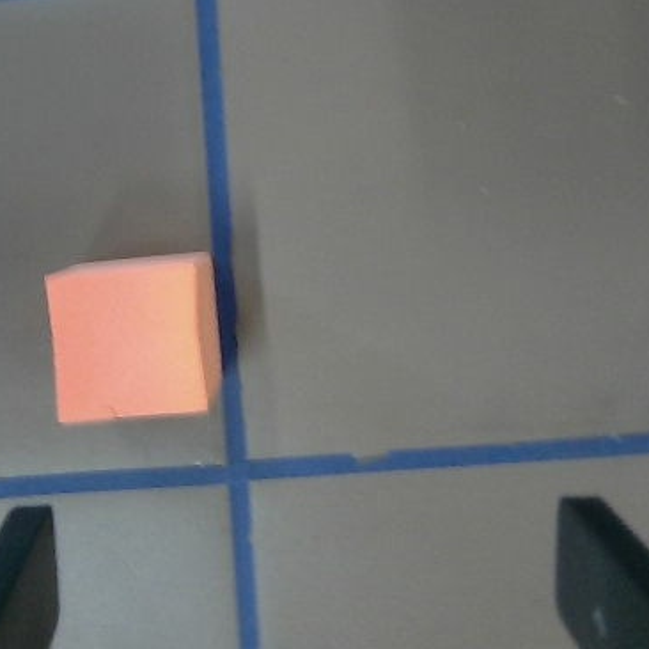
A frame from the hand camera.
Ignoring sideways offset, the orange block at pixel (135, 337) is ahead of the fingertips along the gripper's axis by 16.4 centimetres.
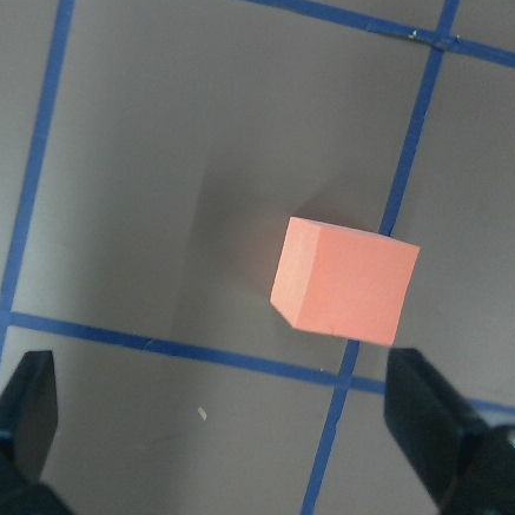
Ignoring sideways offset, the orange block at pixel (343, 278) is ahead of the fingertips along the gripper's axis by 16.5 centimetres.
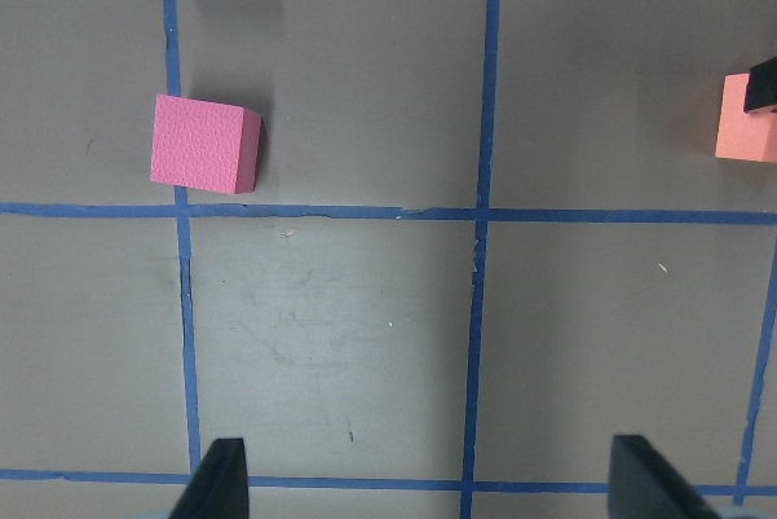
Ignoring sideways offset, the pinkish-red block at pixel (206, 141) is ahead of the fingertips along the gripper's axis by 27.9 centimetres.
